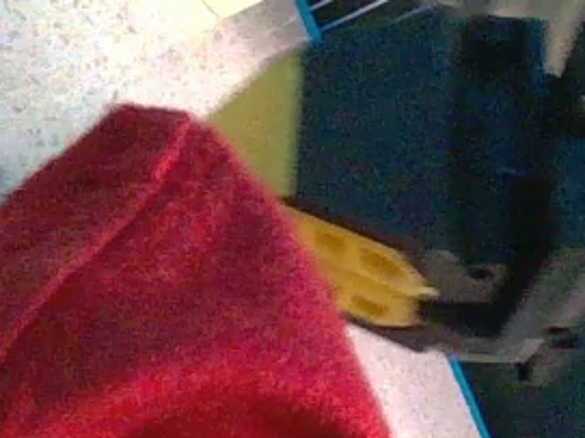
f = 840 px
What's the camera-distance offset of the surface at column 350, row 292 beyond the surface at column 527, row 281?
approximately 3.1 centimetres
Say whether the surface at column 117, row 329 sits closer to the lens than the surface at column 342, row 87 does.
yes
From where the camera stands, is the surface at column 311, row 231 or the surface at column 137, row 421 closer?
the surface at column 137, row 421
